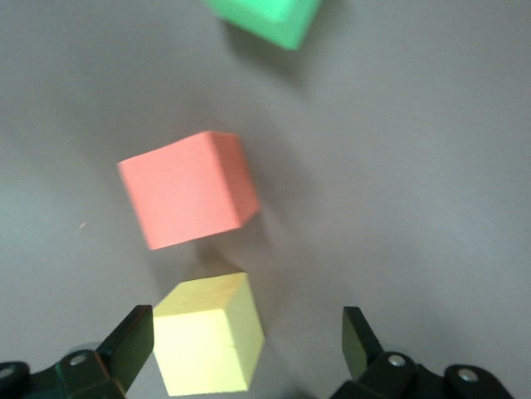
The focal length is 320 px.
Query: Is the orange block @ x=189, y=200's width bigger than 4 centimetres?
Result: yep
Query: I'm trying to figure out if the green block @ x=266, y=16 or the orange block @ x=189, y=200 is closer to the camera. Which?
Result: The green block, by the look of it.
